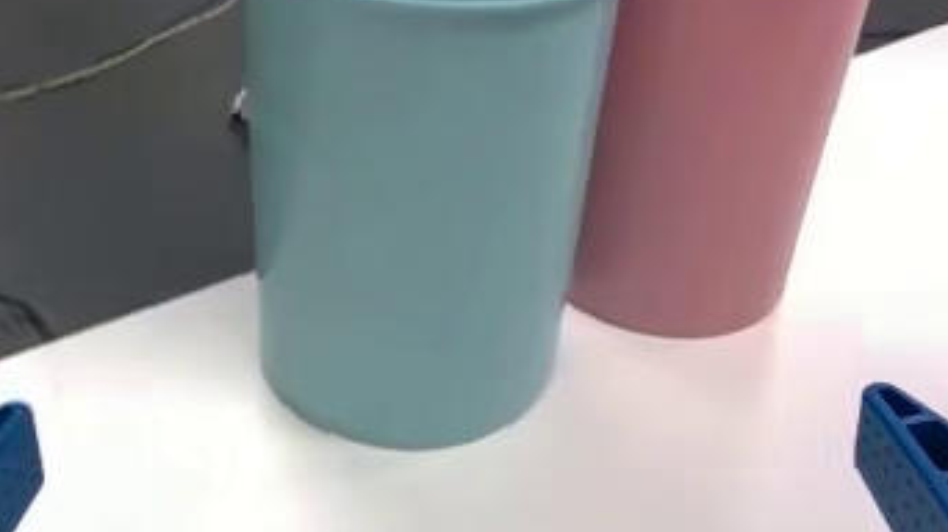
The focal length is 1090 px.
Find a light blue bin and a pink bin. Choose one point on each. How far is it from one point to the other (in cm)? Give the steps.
Light blue bin: pixel (425, 170), depth ≈ 41.6 cm
Pink bin: pixel (724, 90), depth ≈ 50.0 cm
Offset across the image ≈ 13.9 cm
Depth offset = 50.0 - 41.6 = 8.4 cm
Distance = √(offset across the image² + depth offset²) = √(13.9² + 8.4²) = 16.2 cm
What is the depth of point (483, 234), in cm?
43.8
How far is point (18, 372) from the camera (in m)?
0.516
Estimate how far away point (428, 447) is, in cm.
49.4
